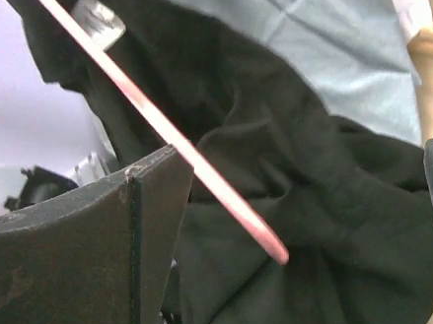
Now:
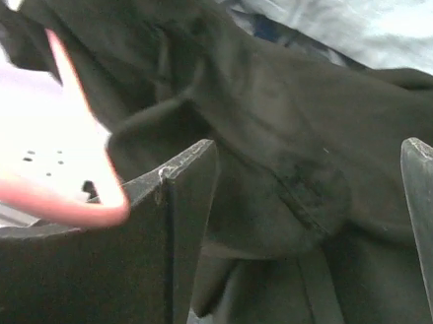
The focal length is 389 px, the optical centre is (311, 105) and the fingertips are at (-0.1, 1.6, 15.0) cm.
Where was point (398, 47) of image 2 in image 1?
[329, 99]
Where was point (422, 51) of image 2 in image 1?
[345, 104]
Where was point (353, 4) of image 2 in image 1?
[295, 60]
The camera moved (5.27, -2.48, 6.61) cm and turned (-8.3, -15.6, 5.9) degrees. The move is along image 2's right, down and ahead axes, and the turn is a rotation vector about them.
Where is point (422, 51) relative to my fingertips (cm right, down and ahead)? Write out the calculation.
In image 1: (345, 104)
Lens distortion: small
Without the rotation = (345, 104) rotated by (8.3, 15.6, -5.9) degrees = (455, 36)
Parallax in x = 455 - 422 = 33 px
Pixels from centre = 455 - 311 = 144 px
Depth = (focal length × move right - pixels from centre × move ahead) / parallax = (389 × 5.27 - 144 × 6.61) / 33 = (2050.03 - 951.84) / 33 = 1098.19 / 33 = 33.3 cm
Right of the camera = (x - centre x) × depth / focal length = (422 - 311) × 33.3 / 389 = 9.5 cm
Down from the camera = (y - centre y) × depth / focal length = (51 - 105) × 33.3 / 389 = -4.6 cm
From the fingertips = (right, down, depth) - fingertips = (9.5, -4.6, 33.3) - (-0.1, 1.6, 15.0) = (9.6, -6.2, 18.3) cm
Is that point where the fingertips would close? no
